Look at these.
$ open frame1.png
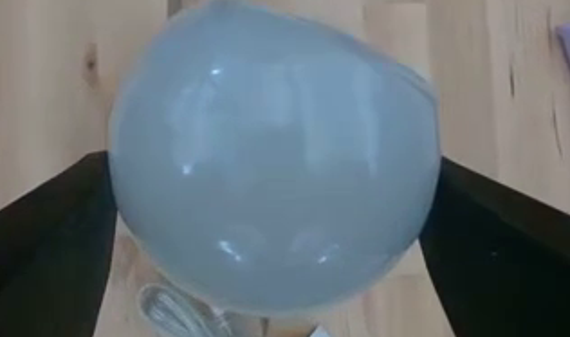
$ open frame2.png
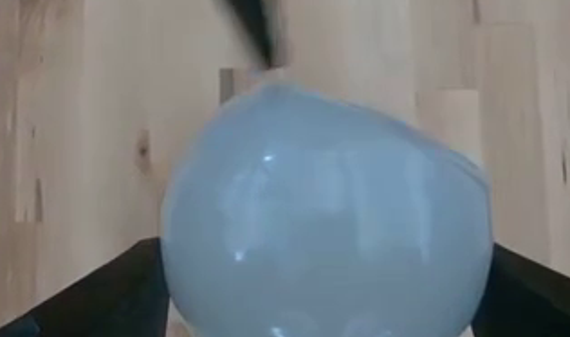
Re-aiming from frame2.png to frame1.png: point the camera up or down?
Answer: Down.
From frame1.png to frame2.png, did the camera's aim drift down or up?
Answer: Up.
